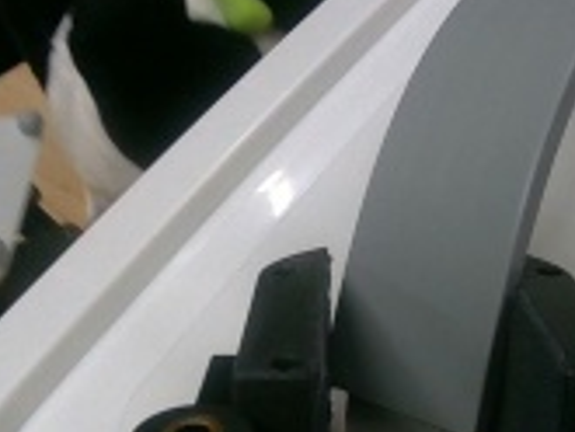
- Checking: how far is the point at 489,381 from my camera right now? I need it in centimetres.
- 9.1 centimetres
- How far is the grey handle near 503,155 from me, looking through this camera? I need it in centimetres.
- 9.4 centimetres
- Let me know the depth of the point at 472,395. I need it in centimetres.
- 9.1 centimetres
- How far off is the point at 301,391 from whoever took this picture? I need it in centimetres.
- 7.6 centimetres
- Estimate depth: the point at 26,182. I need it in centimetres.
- 20.2 centimetres
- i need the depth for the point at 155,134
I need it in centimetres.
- 30.4 centimetres
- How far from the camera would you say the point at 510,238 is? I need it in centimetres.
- 9.1 centimetres
